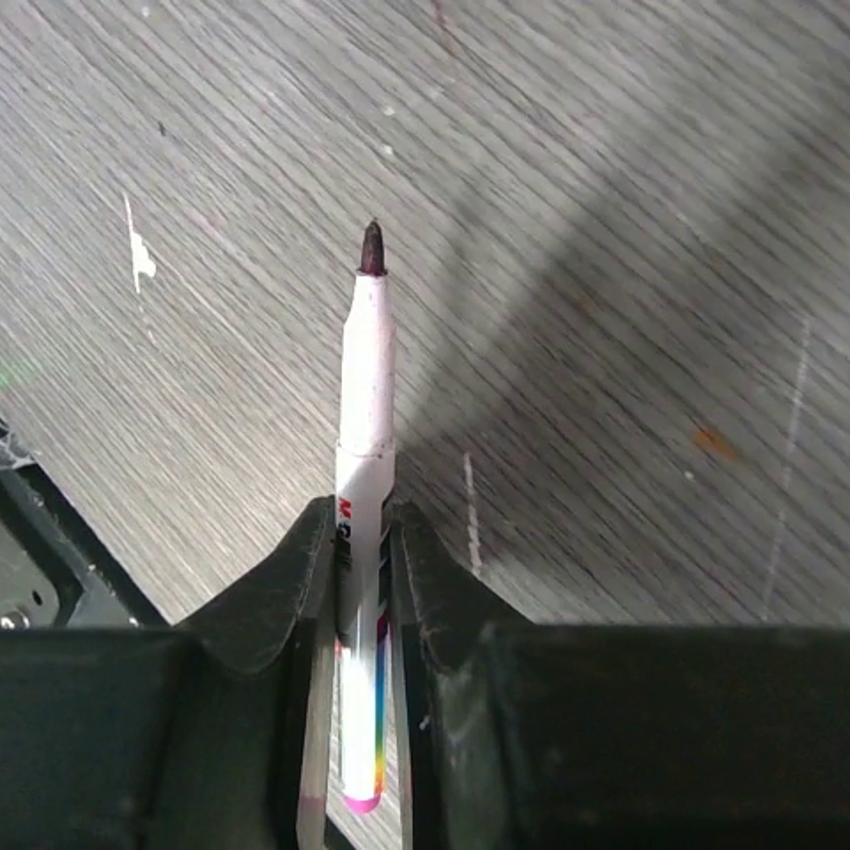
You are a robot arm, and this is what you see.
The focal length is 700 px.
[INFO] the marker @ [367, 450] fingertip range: 0.04 m
